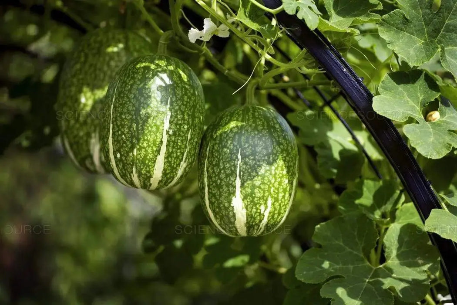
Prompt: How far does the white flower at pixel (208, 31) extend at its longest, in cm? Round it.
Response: 7 centimeters

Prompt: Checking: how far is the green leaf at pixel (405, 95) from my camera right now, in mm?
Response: 1232 millimeters

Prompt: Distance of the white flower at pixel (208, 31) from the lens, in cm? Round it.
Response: 129 centimeters

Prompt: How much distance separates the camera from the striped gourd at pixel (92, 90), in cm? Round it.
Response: 148 centimeters

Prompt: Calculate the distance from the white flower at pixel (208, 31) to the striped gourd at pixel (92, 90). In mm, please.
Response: 301 millimeters

